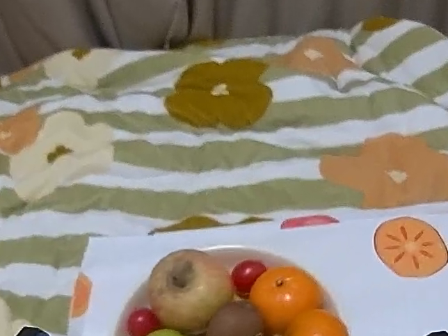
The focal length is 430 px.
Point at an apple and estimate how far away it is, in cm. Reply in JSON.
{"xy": [188, 296], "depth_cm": 32.8}
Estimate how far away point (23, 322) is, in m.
0.612
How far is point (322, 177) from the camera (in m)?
0.775
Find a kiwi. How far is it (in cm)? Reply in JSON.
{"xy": [237, 334], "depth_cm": 30.5}
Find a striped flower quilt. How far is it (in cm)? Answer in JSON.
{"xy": [171, 146], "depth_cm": 88.2}
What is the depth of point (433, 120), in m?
0.843
